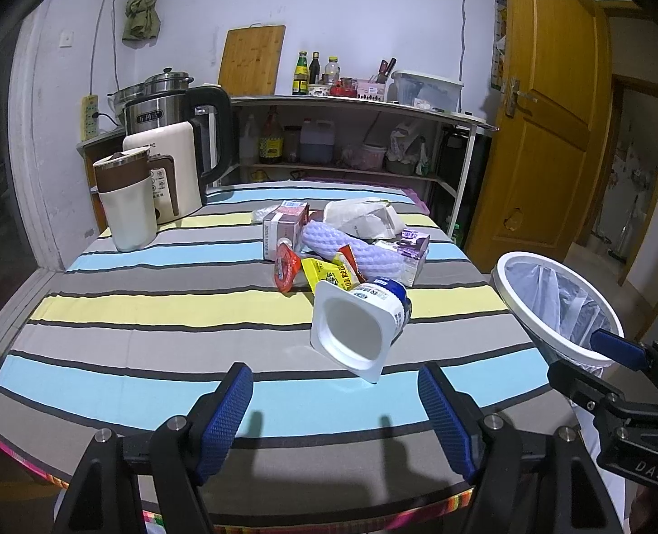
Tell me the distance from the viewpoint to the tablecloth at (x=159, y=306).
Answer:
24 centimetres
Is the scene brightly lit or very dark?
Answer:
Brightly lit.
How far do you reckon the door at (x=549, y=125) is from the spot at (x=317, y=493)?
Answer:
150 centimetres
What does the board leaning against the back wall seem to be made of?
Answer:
It seems to be made of wood.
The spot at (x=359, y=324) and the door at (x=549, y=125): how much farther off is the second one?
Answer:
68 centimetres
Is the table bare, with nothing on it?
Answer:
No, it isn't bare.
